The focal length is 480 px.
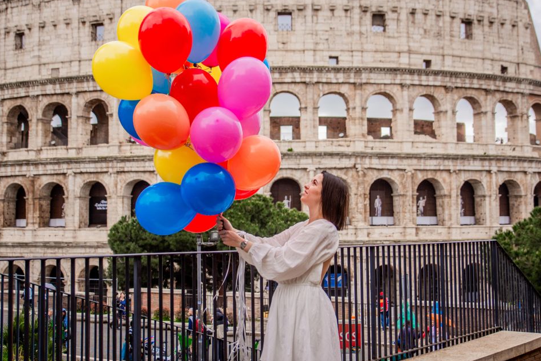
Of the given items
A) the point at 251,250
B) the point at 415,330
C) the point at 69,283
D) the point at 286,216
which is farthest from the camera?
the point at 69,283

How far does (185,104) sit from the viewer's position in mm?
4208

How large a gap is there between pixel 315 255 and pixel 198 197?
3.46 ft

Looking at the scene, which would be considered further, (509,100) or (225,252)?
(509,100)

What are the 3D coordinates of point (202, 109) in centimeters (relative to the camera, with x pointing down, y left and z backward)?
(-63, 60, -426)

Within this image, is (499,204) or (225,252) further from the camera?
(499,204)

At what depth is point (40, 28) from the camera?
27.1 m

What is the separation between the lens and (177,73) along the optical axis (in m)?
5.05

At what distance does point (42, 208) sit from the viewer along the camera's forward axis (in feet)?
86.5

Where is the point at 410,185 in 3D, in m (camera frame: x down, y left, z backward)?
(0.25, -7.15, -24.75)

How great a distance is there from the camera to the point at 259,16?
25.3 meters

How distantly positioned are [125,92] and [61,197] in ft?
82.8

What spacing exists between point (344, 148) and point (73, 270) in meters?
21.9

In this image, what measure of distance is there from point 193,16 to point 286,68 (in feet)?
69.3

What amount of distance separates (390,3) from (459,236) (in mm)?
12828

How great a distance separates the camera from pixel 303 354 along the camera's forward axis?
10.8 ft

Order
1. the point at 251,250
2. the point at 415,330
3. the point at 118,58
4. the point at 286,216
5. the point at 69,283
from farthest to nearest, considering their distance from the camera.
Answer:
the point at 69,283, the point at 286,216, the point at 415,330, the point at 118,58, the point at 251,250

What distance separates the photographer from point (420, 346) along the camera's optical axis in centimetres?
555

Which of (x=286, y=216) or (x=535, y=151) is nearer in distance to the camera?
(x=286, y=216)

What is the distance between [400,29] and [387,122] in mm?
6207

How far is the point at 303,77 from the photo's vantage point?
2494cm

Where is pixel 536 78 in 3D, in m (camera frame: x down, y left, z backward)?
(-5.90, -15.36, -27.89)

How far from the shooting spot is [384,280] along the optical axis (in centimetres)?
538
